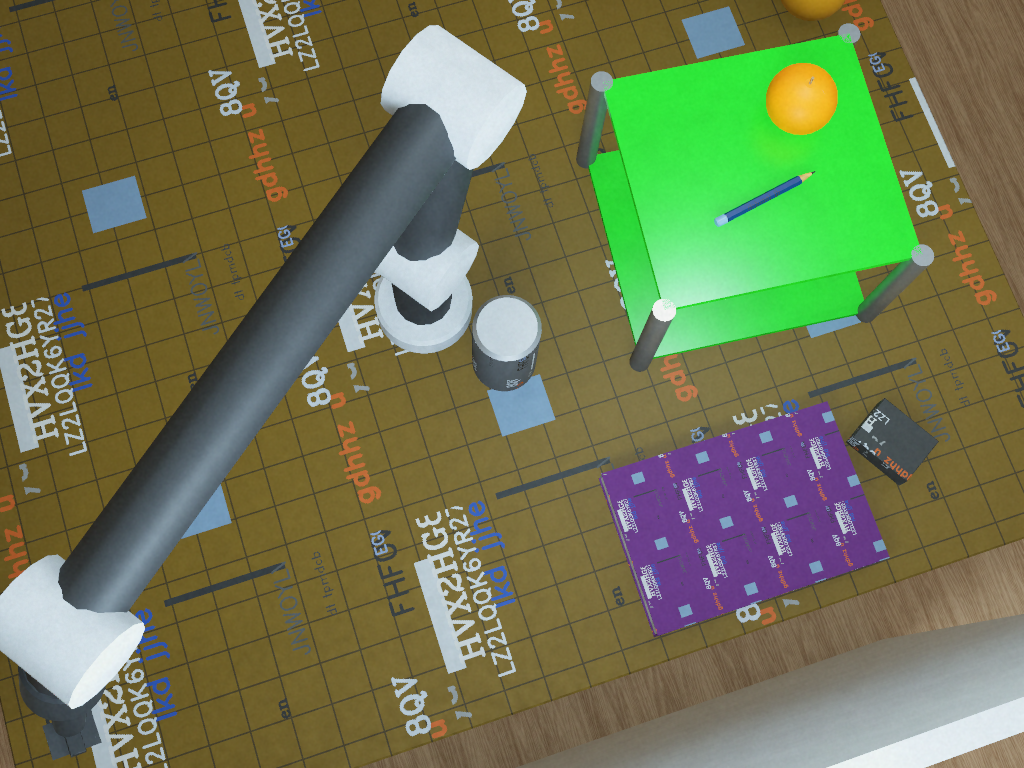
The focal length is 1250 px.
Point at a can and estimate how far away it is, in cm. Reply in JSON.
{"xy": [505, 342], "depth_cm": 117.8}
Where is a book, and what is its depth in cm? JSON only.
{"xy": [741, 518], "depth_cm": 123.8}
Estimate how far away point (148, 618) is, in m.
1.222
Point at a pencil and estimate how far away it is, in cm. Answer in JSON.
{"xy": [761, 199], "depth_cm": 115.8}
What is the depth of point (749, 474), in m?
1.249
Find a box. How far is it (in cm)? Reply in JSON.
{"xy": [892, 442], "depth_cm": 126.4}
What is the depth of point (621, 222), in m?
1.336
